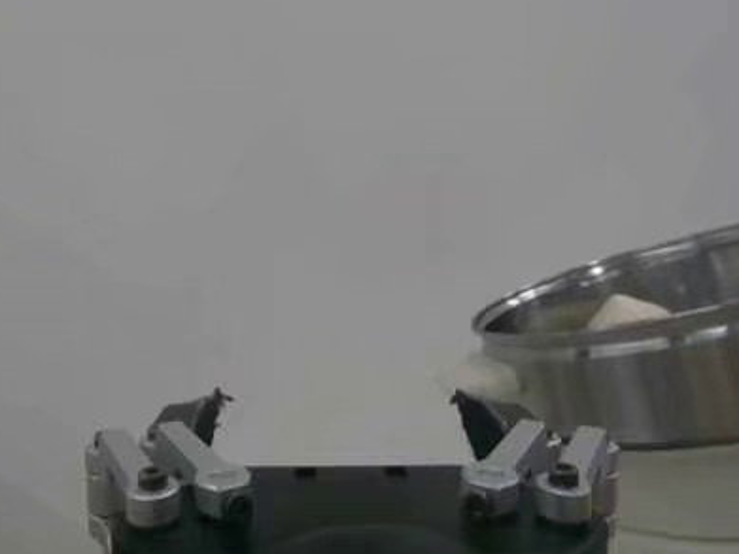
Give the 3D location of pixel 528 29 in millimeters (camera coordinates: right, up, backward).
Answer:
(152, 240, -612)

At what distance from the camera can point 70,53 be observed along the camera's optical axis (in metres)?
0.575

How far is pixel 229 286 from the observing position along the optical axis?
0.615 meters

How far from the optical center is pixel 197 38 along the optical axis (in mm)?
586

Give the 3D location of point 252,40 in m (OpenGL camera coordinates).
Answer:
(-0.115, 0.230, -0.591)

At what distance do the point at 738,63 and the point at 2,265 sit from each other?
29.64 inches

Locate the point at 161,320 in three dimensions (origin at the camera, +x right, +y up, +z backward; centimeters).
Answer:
(-21.1, -4.4, -61.1)

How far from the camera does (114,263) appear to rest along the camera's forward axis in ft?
1.970

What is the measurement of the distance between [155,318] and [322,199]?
206 millimetres

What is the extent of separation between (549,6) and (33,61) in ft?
1.659

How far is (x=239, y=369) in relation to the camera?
625 millimetres

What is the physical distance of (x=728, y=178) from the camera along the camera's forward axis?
0.652 metres

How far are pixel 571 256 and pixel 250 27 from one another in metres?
0.390

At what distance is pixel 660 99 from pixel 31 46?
0.618 metres

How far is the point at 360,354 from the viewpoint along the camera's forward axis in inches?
25.08

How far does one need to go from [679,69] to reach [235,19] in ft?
1.426

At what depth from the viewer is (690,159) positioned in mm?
643

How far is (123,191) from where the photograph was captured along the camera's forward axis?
59.4cm
